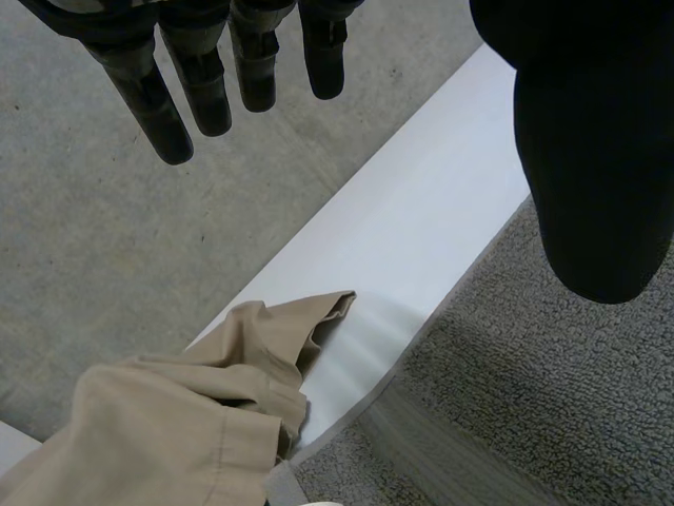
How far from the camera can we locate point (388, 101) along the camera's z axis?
0.705 metres

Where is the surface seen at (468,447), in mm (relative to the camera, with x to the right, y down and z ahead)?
(67, 98, 210)

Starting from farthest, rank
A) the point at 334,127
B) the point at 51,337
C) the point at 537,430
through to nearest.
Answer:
the point at 334,127 > the point at 51,337 > the point at 537,430

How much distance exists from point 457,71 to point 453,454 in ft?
2.316

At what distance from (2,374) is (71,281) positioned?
0.151 meters

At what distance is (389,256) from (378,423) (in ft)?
0.588

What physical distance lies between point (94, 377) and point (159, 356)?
54 mm

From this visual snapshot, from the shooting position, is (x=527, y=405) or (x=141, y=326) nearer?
(x=527, y=405)

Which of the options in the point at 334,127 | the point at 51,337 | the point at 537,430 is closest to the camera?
the point at 537,430

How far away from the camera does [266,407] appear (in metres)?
0.277

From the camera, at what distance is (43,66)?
51.5 centimetres

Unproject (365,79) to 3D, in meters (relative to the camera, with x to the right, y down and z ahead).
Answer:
(0.046, -0.294, 0.684)

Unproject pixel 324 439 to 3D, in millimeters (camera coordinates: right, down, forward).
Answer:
(-9, 124, 279)

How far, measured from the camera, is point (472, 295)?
0.287 metres

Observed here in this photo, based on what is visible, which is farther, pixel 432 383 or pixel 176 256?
pixel 176 256

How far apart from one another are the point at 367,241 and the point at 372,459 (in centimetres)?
26.0

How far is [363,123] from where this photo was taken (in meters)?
0.695

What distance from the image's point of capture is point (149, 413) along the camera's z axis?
0.249m

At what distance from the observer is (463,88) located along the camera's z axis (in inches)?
25.11

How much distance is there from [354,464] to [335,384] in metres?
0.076

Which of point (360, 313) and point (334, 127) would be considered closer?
point (360, 313)

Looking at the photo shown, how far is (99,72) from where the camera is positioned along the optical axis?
21.18 inches

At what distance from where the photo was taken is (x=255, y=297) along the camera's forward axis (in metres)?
0.589
